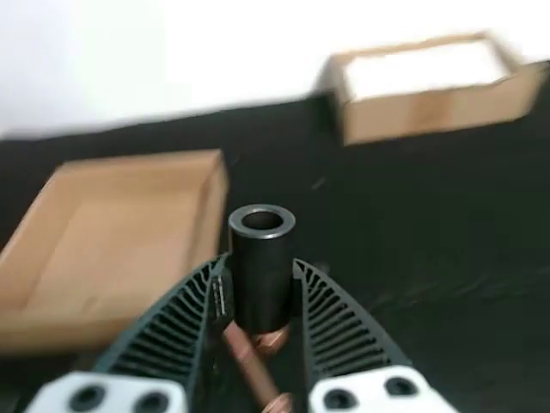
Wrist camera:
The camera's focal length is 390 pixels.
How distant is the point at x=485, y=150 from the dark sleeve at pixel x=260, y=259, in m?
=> 0.35
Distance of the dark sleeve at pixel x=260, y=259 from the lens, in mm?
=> 114
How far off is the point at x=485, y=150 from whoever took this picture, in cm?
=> 38
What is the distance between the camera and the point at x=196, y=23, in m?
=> 0.43
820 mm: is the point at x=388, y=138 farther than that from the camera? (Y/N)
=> N
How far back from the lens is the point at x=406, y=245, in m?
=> 0.31
